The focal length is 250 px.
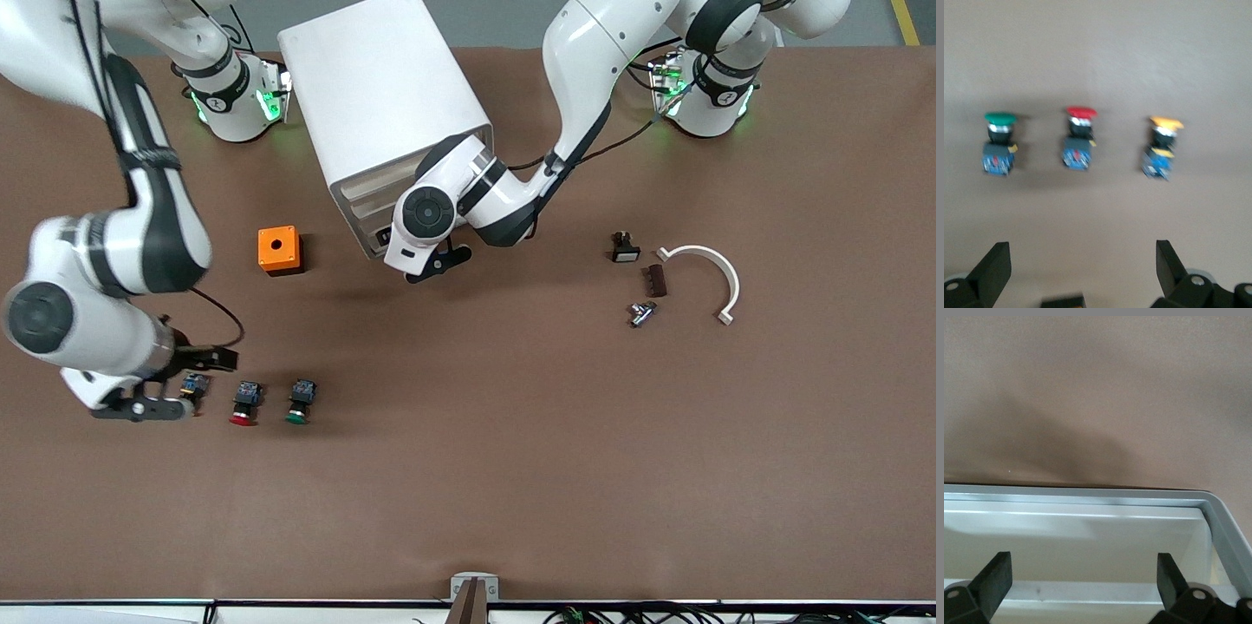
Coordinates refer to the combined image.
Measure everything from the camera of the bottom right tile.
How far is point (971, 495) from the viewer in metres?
0.199

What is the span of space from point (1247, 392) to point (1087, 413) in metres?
0.106

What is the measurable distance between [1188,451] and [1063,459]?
0.097 meters

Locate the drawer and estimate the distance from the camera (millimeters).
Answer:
[1086, 528], 203 millimeters

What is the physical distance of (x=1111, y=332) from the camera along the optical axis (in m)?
0.143

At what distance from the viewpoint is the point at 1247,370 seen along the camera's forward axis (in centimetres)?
15.2

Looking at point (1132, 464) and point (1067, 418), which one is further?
point (1132, 464)

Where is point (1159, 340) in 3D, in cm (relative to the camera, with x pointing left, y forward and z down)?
(-3.6, 14.4, -7.6)

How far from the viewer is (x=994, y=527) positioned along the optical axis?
0.206 m

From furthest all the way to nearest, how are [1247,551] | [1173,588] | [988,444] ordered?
[988,444] > [1247,551] > [1173,588]

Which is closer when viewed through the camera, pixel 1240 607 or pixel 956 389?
pixel 1240 607

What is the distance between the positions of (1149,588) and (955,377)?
181mm

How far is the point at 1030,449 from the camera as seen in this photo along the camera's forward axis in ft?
0.633

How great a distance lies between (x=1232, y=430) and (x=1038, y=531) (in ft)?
0.556

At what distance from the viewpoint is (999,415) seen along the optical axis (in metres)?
0.178

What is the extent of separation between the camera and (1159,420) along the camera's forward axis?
17.4 cm

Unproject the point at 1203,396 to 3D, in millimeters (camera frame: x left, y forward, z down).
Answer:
(-70, 163, -48)

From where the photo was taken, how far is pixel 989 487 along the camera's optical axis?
205 mm
